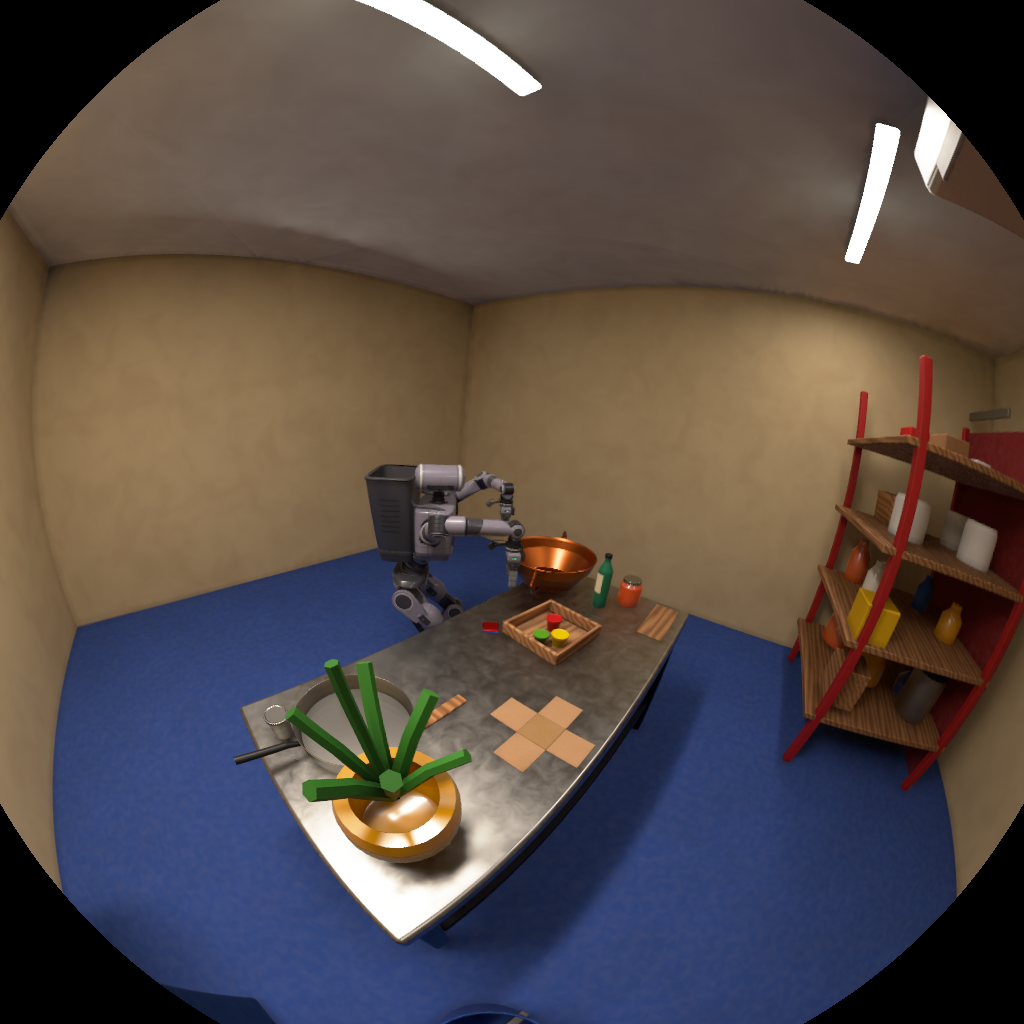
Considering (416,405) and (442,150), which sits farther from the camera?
(416,405)

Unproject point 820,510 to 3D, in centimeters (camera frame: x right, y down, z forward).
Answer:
(250.3, -1.2, 211.8)

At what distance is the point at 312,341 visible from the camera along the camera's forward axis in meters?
2.682

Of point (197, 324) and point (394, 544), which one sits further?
point (197, 324)

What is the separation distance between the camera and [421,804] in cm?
59.8

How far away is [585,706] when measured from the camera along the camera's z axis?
0.968 meters

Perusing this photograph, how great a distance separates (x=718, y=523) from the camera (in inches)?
107.53

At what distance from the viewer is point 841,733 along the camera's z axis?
4.342ft

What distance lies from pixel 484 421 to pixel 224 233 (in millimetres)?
3477

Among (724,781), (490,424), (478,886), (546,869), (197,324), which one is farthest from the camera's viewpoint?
(490,424)

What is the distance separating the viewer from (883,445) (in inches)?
44.91

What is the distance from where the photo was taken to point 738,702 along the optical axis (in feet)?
6.028

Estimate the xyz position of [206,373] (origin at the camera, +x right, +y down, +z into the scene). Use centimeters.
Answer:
(-251.7, -114.1, 200.0)

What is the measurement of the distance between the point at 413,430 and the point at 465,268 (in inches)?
74.43

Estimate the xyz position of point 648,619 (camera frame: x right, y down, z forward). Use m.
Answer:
(0.612, 0.482, 1.462)

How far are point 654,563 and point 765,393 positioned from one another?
185.8 centimetres

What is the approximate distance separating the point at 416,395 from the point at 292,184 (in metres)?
2.737

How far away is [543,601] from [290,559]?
278.3 centimetres

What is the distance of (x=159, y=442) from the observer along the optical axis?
1.814m

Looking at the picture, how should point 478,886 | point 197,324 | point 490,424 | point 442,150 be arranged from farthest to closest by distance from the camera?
point 490,424 → point 197,324 → point 442,150 → point 478,886

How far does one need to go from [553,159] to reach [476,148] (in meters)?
0.385

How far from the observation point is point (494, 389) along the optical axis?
13.306 feet

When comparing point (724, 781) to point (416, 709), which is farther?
point (724, 781)
